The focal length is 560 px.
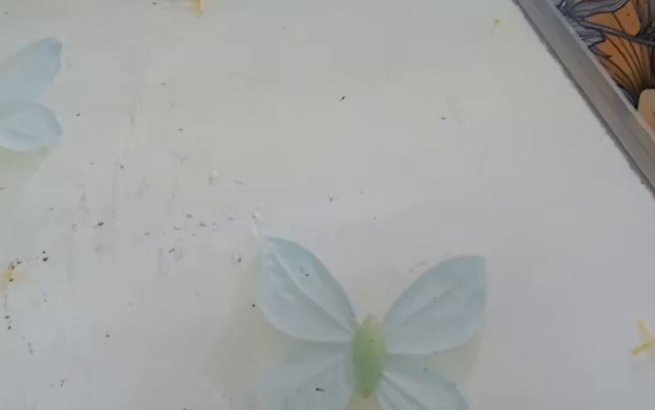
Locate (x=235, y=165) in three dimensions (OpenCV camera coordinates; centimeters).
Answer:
(-4.8, -1.9, 28.4)

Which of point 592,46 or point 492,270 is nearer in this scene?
point 492,270

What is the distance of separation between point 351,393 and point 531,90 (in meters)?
0.20

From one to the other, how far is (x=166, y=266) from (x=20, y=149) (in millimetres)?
104

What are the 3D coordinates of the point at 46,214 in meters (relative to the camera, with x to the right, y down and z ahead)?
(-0.134, 0.004, 0.262)

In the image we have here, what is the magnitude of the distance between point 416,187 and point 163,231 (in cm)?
12.6

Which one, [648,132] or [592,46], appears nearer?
[648,132]

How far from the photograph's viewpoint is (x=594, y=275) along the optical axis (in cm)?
26.2

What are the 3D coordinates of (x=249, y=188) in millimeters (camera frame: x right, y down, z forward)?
(-39, -7, 277)

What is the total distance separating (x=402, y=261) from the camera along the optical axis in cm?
26.0

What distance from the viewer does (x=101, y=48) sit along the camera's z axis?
324 mm

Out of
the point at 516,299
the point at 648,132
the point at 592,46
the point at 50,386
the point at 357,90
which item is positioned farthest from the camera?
the point at 592,46

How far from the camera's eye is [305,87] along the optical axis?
0.32 metres

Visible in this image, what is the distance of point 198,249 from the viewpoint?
257mm

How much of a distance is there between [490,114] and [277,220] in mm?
136

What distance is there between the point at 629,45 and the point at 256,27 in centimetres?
25.5

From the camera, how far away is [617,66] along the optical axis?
0.40 metres

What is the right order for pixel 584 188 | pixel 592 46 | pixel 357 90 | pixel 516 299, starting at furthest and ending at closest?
pixel 592 46 → pixel 357 90 → pixel 584 188 → pixel 516 299

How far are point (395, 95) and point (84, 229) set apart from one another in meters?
0.18

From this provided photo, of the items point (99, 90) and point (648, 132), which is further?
point (648, 132)

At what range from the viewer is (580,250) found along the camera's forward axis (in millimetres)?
268

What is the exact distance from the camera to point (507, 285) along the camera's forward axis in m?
0.26

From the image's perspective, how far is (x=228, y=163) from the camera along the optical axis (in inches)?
11.20
